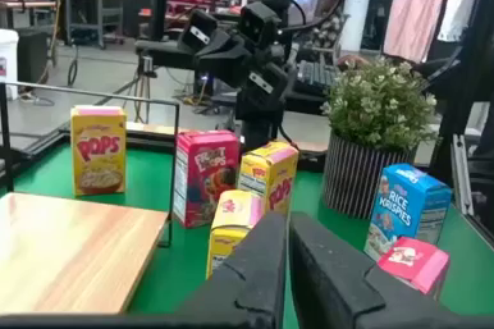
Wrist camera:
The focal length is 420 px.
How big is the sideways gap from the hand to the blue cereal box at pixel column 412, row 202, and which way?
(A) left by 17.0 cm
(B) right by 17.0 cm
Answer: B
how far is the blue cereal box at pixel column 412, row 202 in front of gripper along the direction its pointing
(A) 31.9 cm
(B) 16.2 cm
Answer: A
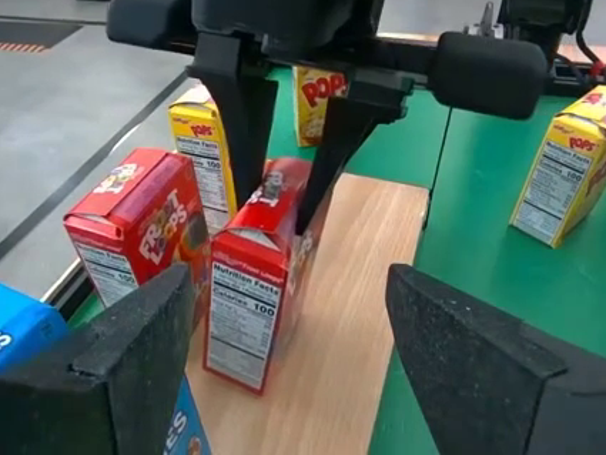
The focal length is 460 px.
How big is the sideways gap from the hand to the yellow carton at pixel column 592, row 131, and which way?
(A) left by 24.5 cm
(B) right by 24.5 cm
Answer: B
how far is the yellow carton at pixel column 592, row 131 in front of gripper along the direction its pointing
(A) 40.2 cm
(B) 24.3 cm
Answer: B
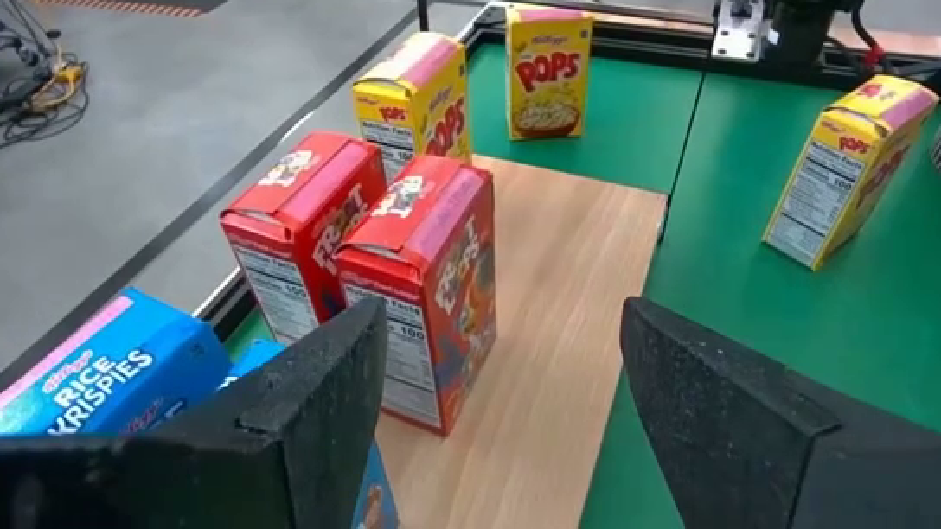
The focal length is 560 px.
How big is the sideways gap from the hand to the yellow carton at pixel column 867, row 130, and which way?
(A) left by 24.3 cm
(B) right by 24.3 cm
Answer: B
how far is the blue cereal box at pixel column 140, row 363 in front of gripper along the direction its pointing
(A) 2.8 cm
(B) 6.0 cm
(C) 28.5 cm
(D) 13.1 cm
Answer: B
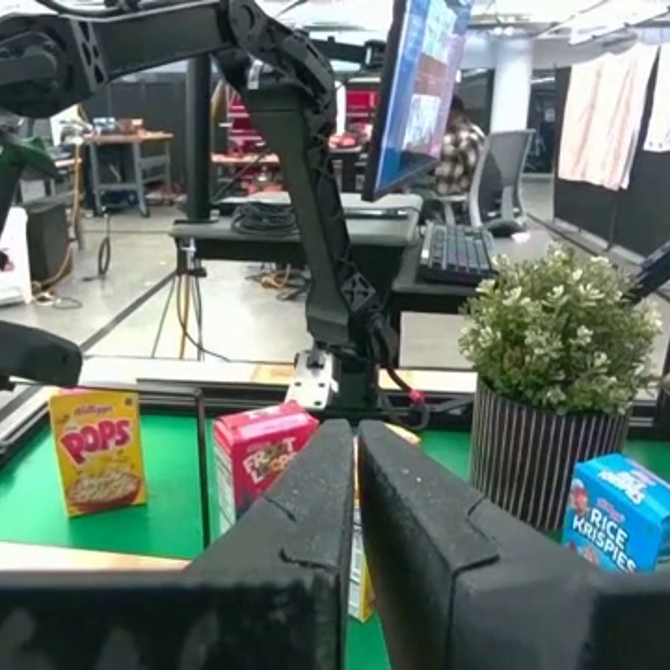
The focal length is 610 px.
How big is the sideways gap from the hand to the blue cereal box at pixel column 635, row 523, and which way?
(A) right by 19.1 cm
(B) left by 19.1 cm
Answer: A
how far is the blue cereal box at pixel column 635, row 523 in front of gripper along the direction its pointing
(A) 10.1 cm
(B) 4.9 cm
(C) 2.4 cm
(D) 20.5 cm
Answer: D
